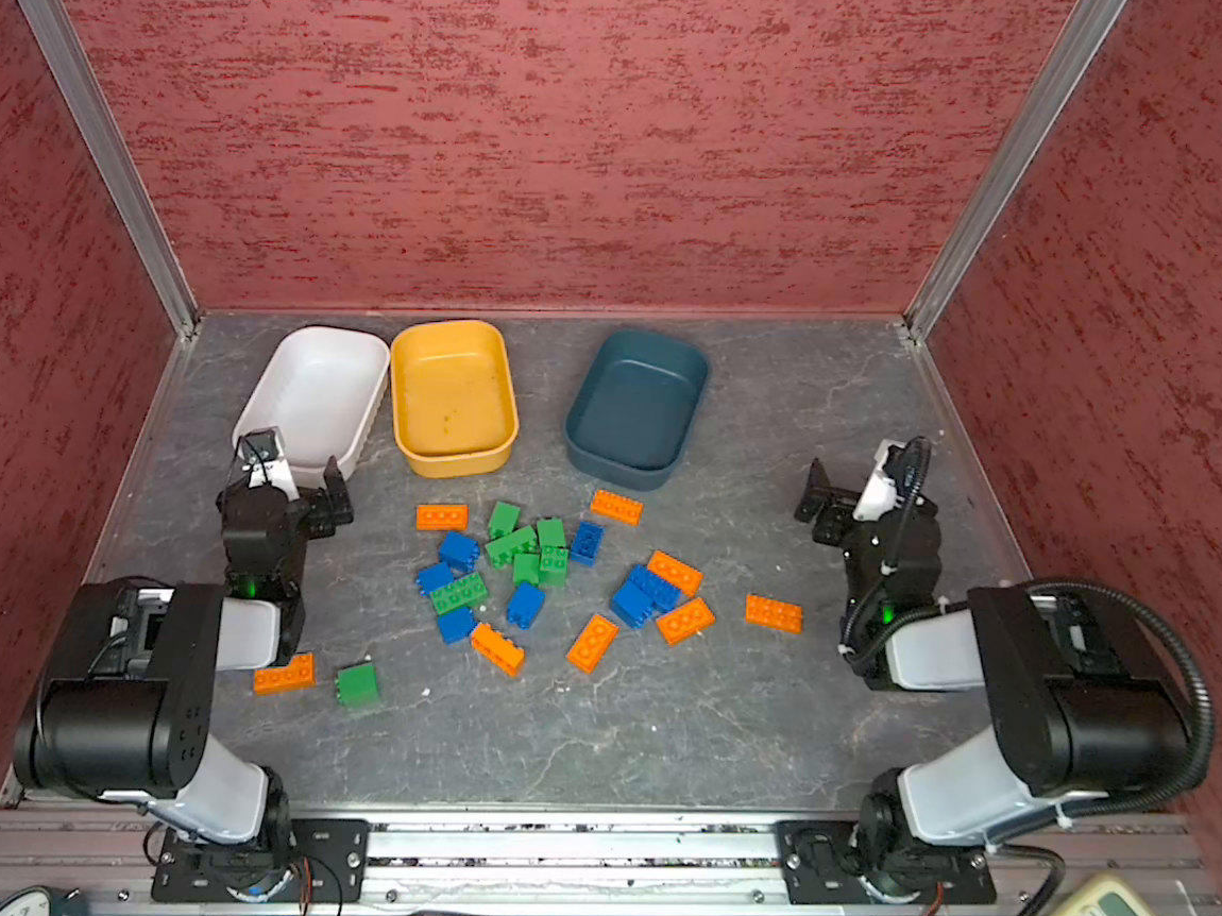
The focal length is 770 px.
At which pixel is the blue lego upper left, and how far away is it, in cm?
(457, 549), 95.9 cm
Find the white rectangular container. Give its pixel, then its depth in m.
(320, 388), 1.149 m
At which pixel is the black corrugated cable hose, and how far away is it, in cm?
(1206, 713), 42.6 cm
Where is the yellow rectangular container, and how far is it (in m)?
(453, 414), 1.106 m
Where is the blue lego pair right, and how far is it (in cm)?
(642, 595), 91.3 cm
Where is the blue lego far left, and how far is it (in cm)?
(434, 577), 94.0 cm
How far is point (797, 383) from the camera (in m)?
1.162
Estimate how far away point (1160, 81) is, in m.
0.819
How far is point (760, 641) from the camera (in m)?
0.905
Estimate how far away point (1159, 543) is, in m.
0.811
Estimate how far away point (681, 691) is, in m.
0.866
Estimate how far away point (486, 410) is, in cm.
111.3
